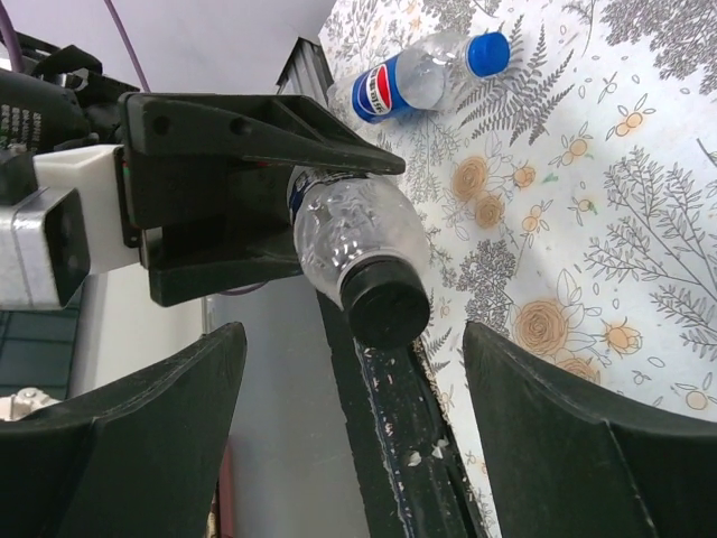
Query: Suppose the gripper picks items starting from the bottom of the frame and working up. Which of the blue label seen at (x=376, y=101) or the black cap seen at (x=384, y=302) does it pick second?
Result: the blue label
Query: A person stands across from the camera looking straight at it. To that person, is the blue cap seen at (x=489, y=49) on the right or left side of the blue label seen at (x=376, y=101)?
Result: left
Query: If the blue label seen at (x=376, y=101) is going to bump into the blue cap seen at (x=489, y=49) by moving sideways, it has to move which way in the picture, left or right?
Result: right
